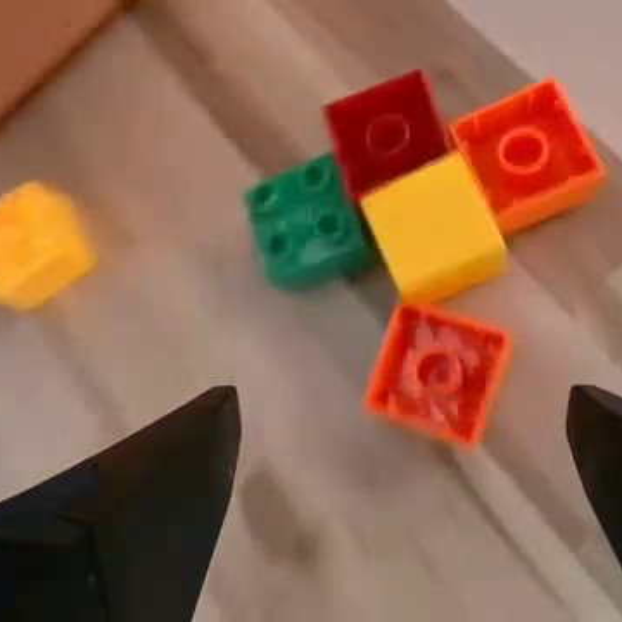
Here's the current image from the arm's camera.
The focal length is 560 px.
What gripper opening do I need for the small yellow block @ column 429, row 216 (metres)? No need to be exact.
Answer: 0.03 meters
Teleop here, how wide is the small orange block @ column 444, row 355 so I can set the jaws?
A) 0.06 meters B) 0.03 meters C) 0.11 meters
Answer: B)
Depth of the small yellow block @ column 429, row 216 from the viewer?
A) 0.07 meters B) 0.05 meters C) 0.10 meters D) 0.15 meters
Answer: D)
